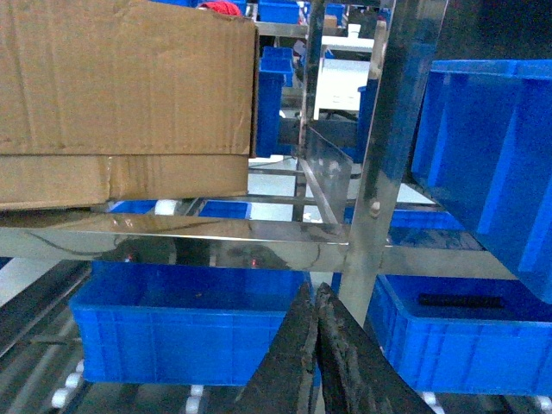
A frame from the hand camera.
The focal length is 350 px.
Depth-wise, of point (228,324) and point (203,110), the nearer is point (203,110).
